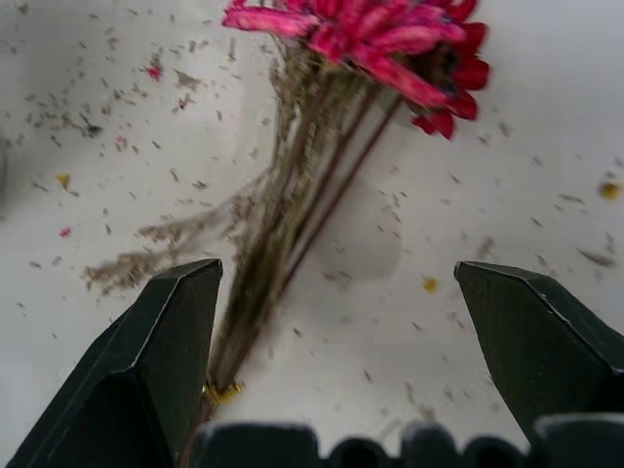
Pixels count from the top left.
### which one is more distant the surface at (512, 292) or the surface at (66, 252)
surface at (66, 252)

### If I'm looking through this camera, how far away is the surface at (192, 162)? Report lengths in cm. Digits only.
14

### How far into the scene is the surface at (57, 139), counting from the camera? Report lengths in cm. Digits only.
14

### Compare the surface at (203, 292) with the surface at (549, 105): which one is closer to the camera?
surface at (203, 292)

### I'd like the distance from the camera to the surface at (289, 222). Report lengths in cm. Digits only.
14

